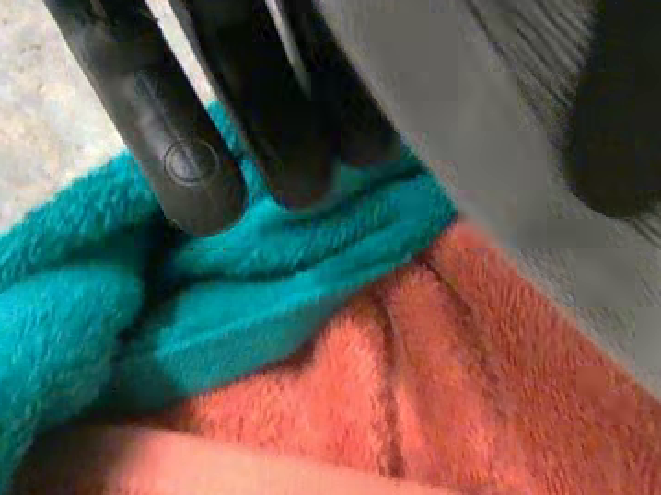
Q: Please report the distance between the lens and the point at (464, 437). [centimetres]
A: 17.6cm.
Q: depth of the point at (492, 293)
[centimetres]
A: 18.2cm.
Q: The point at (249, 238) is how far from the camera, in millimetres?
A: 201mm.
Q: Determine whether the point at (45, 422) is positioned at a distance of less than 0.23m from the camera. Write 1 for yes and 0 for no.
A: 1
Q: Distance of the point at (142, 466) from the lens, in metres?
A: 0.173m.
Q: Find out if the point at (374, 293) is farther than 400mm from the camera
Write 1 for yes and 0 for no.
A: 0
